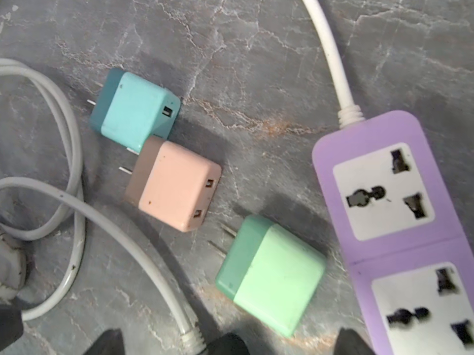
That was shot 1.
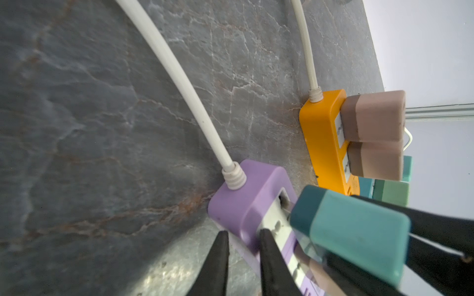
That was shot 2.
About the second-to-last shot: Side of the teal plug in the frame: left.
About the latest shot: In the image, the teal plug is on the right.
